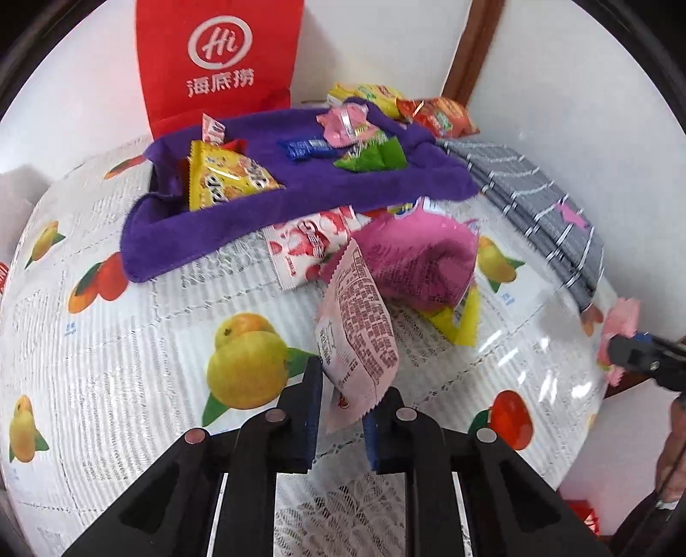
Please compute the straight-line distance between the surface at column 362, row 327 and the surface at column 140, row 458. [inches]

6

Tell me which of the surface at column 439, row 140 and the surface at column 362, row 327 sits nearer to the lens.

surface at column 362, row 327

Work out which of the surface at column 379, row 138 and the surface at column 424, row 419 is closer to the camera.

surface at column 424, row 419

